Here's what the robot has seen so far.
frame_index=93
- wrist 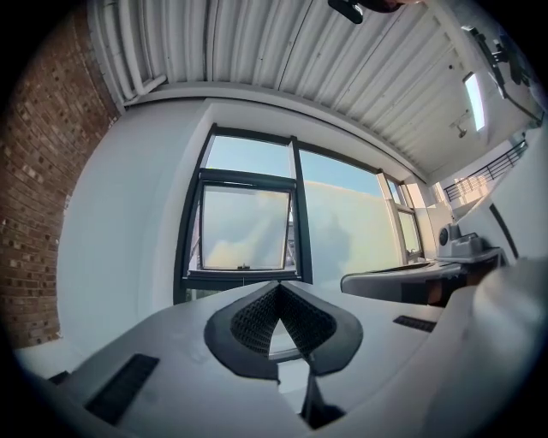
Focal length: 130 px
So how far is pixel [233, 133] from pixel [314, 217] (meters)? 1.25 m
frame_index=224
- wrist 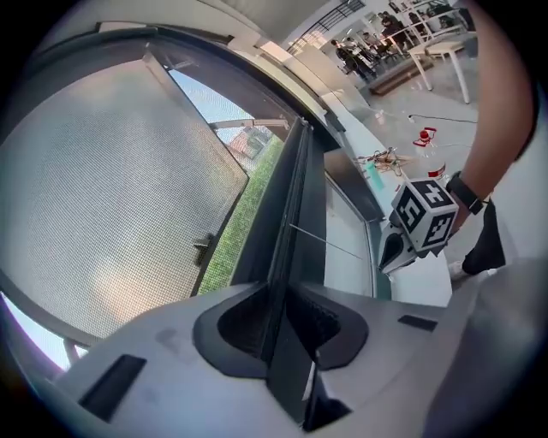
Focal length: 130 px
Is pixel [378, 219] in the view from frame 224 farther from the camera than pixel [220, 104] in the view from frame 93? No
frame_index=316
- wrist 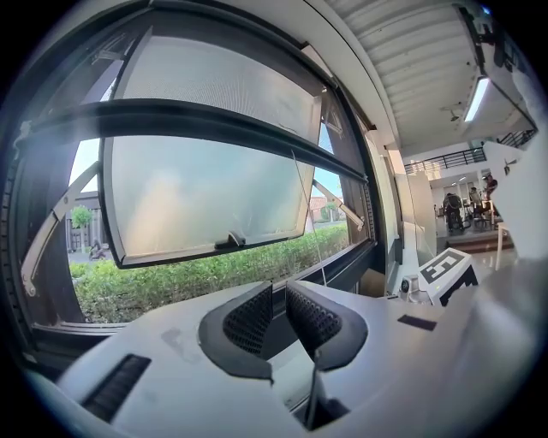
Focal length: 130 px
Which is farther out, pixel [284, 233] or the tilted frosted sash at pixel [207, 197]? Pixel [284, 233]
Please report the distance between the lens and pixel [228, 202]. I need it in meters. 0.44 m
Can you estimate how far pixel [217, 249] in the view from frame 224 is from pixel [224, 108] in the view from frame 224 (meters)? 0.53 m
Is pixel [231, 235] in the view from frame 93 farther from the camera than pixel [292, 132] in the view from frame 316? Yes
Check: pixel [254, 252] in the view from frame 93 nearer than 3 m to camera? Yes
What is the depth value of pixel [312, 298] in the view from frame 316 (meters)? 0.07 m
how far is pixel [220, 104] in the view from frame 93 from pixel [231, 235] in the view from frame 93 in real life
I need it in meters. 1.29 m
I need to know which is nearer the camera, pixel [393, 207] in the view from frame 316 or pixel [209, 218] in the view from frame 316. Pixel [209, 218] in the view from frame 316
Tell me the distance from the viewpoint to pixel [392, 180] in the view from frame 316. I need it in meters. 1.47 m
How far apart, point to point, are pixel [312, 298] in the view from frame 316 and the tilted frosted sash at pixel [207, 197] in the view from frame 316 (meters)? 0.42 m
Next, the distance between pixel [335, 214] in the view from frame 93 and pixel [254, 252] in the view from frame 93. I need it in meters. 0.91 m
